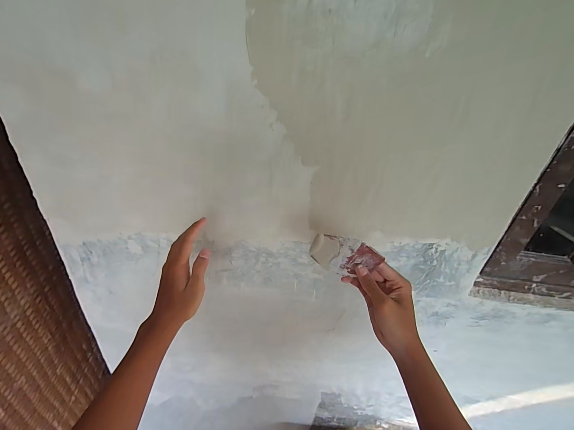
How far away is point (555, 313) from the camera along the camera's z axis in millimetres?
545

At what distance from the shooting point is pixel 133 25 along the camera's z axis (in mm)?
351

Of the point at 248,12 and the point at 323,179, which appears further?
the point at 323,179

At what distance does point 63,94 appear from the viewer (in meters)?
0.398

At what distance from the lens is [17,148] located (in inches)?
17.90

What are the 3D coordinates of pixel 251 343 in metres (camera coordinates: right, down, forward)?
(-0.095, 0.344, 0.683)

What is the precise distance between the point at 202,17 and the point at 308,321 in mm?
632

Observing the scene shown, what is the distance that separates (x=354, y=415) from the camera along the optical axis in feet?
2.762

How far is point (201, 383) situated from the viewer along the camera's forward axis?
2.645 feet

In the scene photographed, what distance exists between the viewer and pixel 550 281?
0.552 m

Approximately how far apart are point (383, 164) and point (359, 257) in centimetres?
16.8

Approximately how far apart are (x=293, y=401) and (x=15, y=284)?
835 mm

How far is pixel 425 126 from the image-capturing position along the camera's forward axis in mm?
392

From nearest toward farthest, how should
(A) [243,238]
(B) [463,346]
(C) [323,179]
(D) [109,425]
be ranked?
(D) [109,425] < (C) [323,179] < (A) [243,238] < (B) [463,346]

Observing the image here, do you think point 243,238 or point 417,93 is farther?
point 243,238

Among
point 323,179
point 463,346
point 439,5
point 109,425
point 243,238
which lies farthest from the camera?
point 463,346

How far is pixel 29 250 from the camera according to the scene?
64.4 cm

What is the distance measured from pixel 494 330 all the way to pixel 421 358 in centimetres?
42.2

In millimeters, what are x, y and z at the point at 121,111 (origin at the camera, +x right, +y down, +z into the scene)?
(-267, -168, 413)

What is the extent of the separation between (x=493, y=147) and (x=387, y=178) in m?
0.165

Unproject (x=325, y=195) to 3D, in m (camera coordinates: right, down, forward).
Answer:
(0.070, -0.035, 0.465)

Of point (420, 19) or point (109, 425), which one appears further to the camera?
point (420, 19)

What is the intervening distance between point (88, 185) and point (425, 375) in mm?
627
